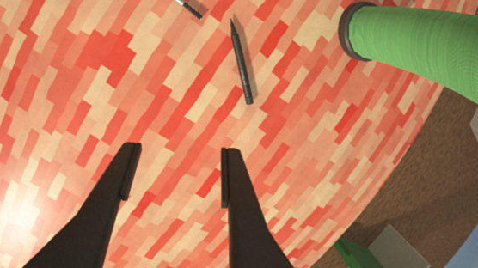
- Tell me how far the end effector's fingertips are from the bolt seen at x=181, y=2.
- 25.3 cm
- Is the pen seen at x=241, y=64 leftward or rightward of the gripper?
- right
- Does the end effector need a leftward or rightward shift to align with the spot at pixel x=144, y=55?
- left
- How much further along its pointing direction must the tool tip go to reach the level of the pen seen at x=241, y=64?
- 24.0 cm
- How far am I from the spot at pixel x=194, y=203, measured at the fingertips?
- 33.0 cm
